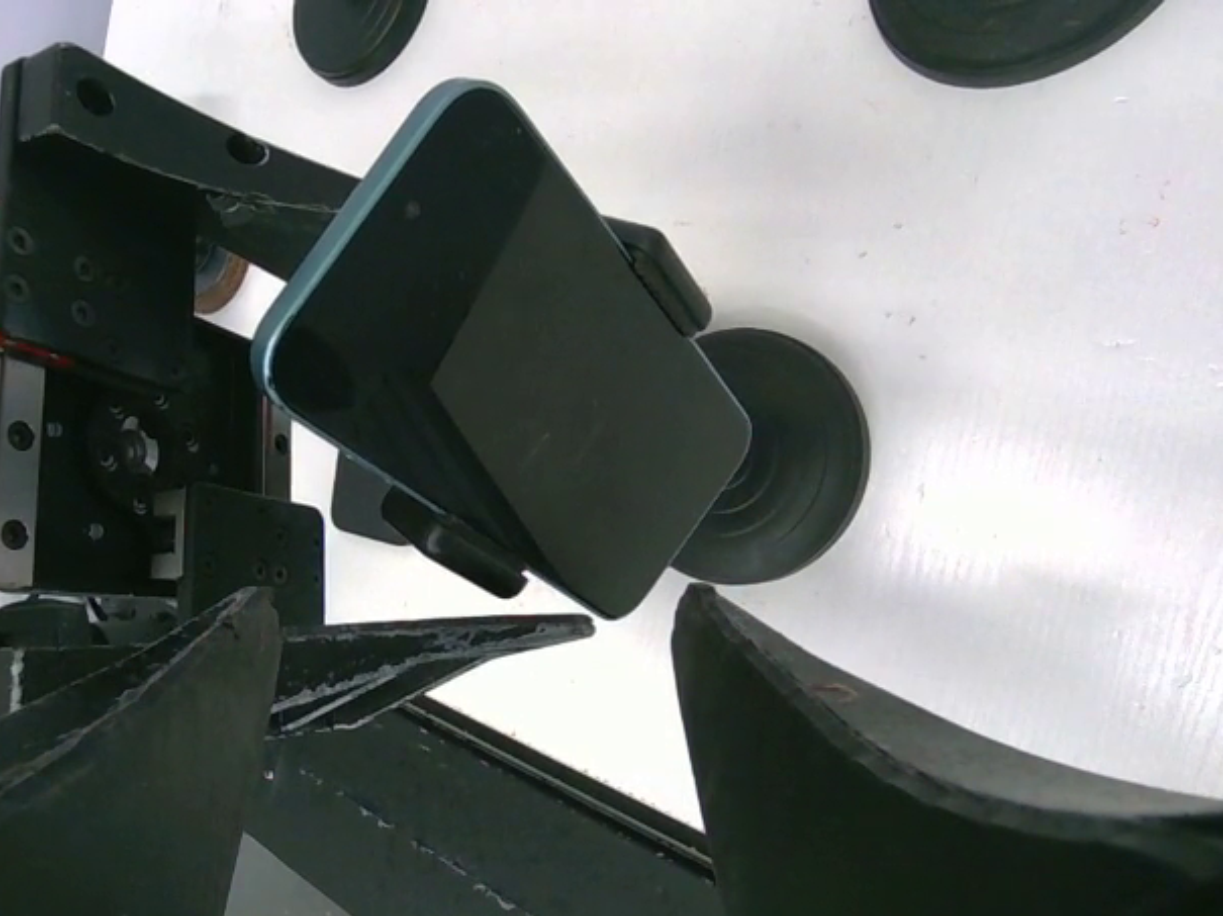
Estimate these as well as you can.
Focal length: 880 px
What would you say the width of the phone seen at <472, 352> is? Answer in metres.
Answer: 0.073 metres.
